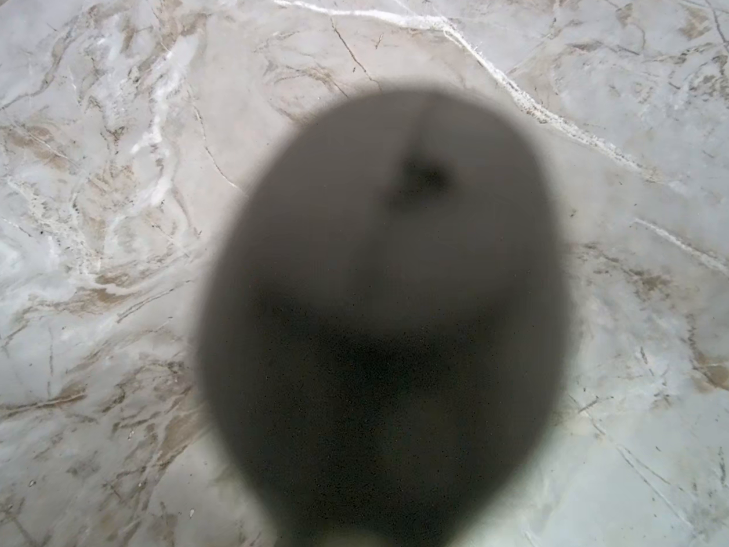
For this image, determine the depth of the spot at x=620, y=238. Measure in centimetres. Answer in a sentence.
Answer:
The camera is separated from the spot at x=620, y=238 by 26.5 centimetres.
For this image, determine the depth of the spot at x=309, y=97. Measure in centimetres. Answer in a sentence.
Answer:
The camera is separated from the spot at x=309, y=97 by 30.2 centimetres.
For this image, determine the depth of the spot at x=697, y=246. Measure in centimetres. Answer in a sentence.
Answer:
The camera is separated from the spot at x=697, y=246 by 26.2 centimetres.
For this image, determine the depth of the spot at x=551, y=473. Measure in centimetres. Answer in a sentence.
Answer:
The camera is separated from the spot at x=551, y=473 by 23.1 centimetres.
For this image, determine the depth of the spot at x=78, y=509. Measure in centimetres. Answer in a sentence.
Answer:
The camera is separated from the spot at x=78, y=509 by 23.4 centimetres.
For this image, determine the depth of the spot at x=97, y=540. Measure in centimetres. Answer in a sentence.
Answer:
The camera is separated from the spot at x=97, y=540 by 22.9 centimetres.
